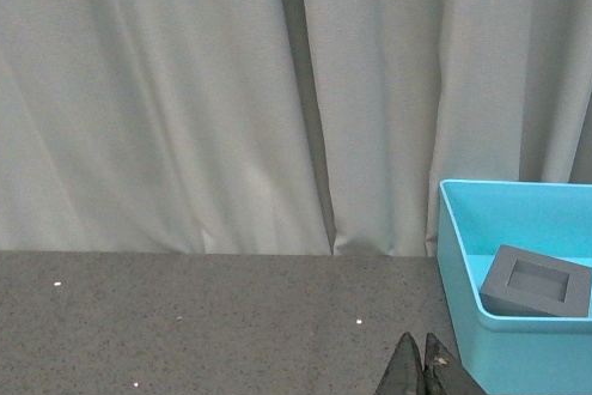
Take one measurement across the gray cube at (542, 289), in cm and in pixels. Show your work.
True size ≈ 8.7 cm
Opposite edges: (487, 276), (588, 301)
Apparent size = sqrt((588 - 487)^2 + (301 - 276)^2) = 104 px
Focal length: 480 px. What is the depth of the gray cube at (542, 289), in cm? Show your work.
Depth = focal length * true size / apparent size = 480 * 8.7 / 104 = 40.2 cm
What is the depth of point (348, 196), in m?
0.535
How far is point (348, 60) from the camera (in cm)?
45.2
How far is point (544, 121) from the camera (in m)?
0.534
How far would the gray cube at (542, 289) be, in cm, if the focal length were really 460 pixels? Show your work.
Depth = focal length * true size / apparent size = 460 * 8.7 / 104 = 38.5 cm
